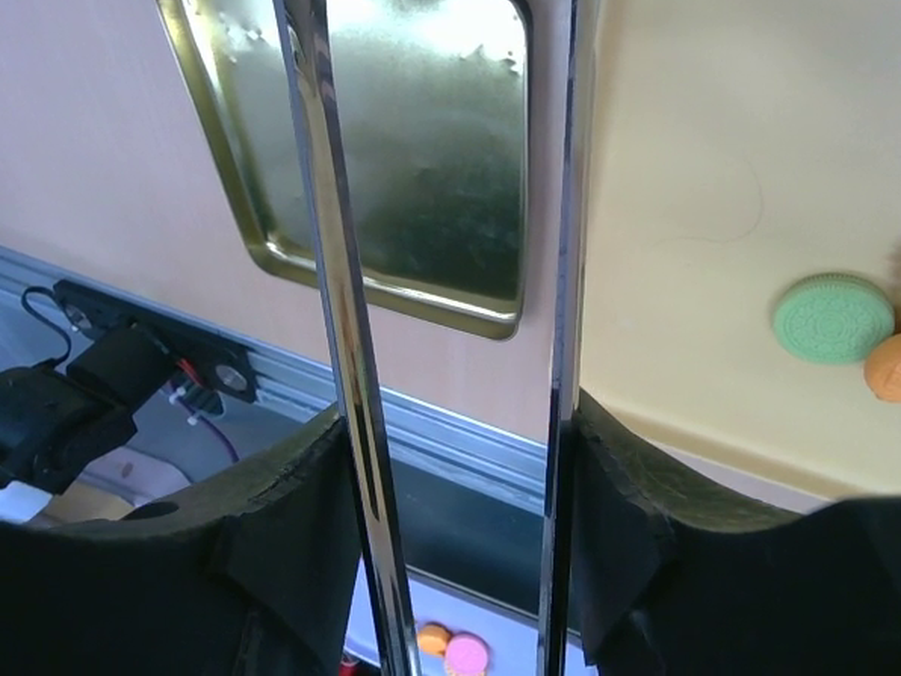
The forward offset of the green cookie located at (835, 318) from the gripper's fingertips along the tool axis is 7 centimetres.
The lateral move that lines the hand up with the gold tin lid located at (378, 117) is 4 centimetres to the left.
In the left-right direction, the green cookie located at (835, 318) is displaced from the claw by 15 centimetres to the right.
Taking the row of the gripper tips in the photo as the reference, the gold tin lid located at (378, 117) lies above it.
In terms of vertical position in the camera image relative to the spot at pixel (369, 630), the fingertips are further up.
